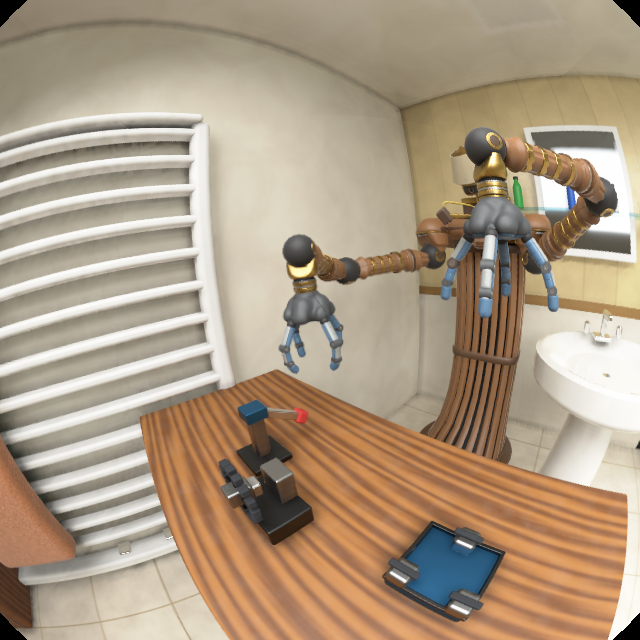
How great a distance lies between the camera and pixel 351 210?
1485 millimetres

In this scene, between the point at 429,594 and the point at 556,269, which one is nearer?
the point at 429,594

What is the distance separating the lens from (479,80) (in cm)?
109.1

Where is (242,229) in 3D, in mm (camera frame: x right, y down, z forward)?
(-338, -395, 1062)

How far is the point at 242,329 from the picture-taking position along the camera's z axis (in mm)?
1128

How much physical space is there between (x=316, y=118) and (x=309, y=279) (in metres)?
1.234

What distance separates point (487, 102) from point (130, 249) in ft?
7.993

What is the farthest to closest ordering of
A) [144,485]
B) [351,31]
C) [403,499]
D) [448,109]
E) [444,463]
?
[448,109] → [351,31] → [144,485] → [444,463] → [403,499]

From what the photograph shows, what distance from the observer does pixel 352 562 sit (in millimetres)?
304

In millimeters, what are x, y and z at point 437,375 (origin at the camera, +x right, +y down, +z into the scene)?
(1062, 502, 2165)

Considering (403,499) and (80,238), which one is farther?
(80,238)

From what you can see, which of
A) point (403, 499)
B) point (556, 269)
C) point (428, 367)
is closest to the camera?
point (403, 499)

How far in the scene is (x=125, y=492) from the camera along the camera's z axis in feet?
2.303

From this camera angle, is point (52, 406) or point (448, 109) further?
point (448, 109)

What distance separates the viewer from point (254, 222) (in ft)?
3.589

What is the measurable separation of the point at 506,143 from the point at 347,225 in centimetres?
121.0

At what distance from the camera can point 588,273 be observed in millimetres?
1046

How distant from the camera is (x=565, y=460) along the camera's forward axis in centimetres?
66.0

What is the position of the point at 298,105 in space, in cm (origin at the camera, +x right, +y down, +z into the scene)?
(-12.1, -120.6, 112.1)

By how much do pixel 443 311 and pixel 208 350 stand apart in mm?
1817

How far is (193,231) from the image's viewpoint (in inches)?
33.71

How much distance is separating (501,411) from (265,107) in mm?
1968

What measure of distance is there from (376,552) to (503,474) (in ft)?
1.109
